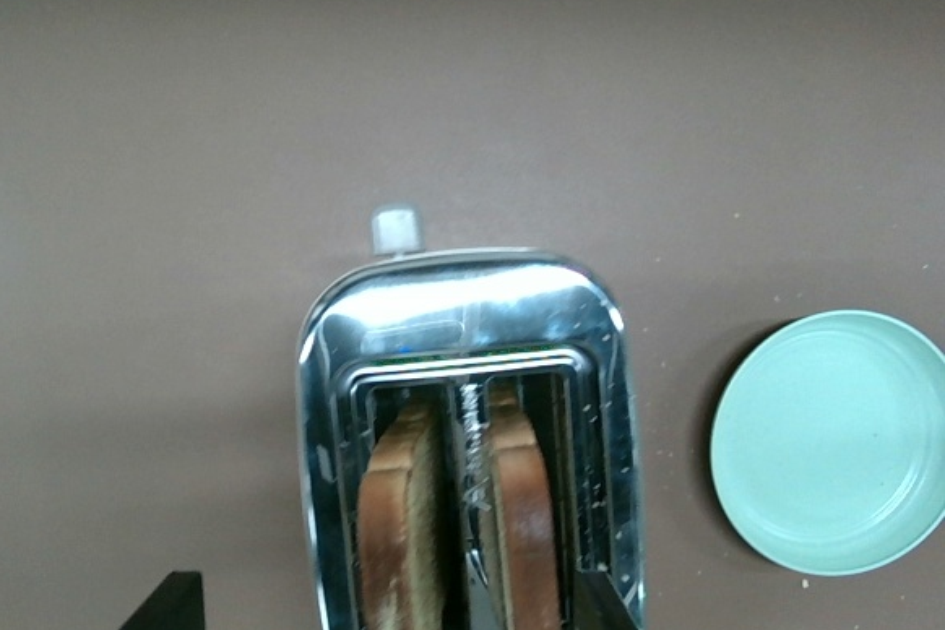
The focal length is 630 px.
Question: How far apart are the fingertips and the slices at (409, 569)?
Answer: 7.8 centimeters

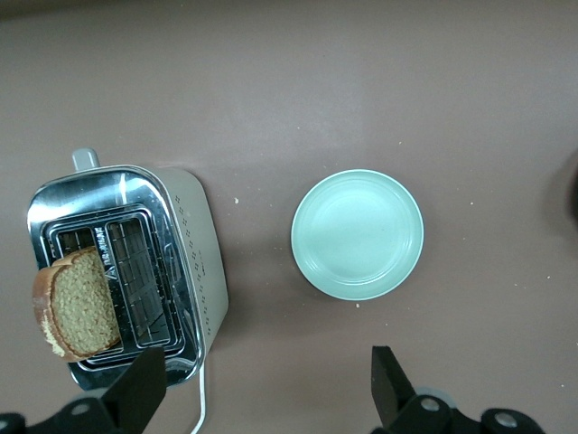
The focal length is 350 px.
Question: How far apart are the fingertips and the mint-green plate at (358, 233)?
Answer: 39.7 centimeters

